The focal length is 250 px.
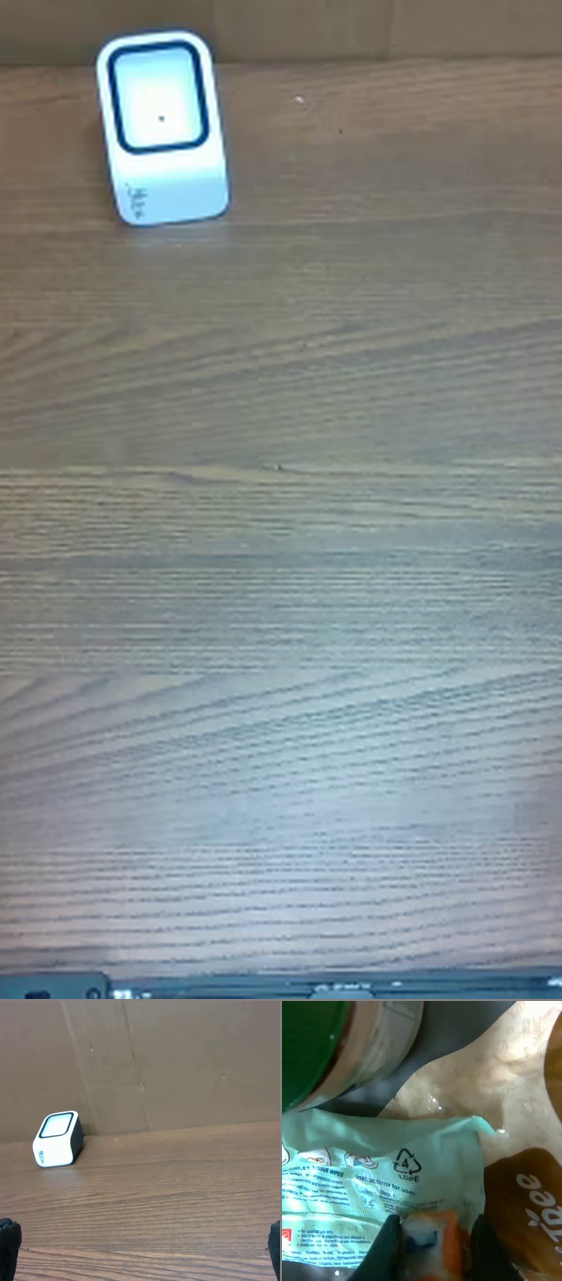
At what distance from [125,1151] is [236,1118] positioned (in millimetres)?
274

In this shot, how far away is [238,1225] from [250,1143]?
22.7 centimetres

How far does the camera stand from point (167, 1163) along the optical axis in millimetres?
491

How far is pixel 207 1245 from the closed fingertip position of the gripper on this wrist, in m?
0.241

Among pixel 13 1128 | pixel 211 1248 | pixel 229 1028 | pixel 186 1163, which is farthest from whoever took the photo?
pixel 13 1128

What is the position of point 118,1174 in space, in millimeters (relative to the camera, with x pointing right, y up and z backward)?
(-41, -64, -494)

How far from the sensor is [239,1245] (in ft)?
0.960

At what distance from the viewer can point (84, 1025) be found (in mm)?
578

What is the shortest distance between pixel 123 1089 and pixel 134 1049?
0.100 meters

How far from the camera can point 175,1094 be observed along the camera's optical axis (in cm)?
60.0

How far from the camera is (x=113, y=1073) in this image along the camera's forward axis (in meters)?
0.614

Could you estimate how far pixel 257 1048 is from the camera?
0.512m

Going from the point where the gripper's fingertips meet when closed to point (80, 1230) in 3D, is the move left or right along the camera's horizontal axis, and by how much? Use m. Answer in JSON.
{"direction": "left", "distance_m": 0.090}

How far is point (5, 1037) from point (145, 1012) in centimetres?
37.0

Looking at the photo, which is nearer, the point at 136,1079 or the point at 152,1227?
the point at 152,1227

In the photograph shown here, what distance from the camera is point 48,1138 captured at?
56.3 cm

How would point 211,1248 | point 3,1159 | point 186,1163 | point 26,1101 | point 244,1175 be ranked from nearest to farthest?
point 211,1248, point 244,1175, point 186,1163, point 3,1159, point 26,1101

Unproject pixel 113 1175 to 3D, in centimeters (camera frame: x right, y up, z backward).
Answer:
(-5.0, -6.7, -49.1)

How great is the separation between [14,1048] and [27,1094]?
4.79 inches

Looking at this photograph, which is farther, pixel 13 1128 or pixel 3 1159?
pixel 13 1128

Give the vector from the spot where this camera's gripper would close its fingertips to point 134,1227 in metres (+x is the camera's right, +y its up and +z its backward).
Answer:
(-0.010, -0.087, -0.260)

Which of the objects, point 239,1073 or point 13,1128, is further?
point 13,1128

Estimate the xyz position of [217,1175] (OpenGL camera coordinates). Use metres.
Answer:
(0.132, -0.059, -0.423)

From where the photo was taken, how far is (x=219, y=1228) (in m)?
0.321

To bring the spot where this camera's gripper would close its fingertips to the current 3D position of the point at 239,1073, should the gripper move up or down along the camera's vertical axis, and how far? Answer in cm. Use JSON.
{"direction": "up", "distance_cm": 18.4}

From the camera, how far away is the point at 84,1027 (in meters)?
0.581

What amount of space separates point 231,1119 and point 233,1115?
0.011m
